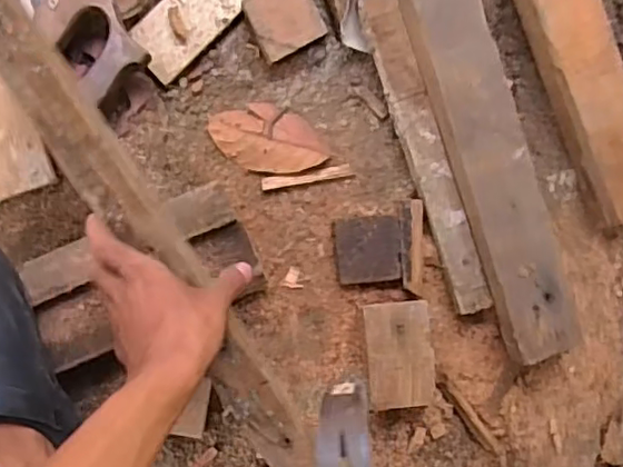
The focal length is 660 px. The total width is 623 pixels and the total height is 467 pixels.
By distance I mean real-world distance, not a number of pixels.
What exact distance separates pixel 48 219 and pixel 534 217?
442 millimetres

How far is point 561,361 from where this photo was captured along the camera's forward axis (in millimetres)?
645

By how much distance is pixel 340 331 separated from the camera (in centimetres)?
62.9

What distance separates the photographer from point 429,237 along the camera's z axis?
0.634 meters

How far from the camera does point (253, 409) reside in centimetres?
50.7

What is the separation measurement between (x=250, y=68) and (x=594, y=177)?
1.105 feet

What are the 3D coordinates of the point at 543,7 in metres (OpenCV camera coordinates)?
(0.202, -0.192, 0.630)

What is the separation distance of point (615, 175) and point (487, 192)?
12.4cm

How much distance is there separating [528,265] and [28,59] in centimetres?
43.7

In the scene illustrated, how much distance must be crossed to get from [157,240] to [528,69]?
391 mm

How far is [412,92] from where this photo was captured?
63.2 cm

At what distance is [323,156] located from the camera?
63.3cm

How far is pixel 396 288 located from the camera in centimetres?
62.9

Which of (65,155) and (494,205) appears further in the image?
(494,205)

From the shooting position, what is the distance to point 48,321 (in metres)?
0.574

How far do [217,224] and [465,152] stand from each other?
0.740ft

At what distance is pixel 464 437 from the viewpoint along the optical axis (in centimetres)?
63.4

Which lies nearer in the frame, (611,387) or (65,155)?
(65,155)

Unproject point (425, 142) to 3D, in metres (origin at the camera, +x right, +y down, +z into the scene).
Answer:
(0.103, -0.078, 0.629)

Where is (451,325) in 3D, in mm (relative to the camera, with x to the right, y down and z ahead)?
(135, 93, 640)
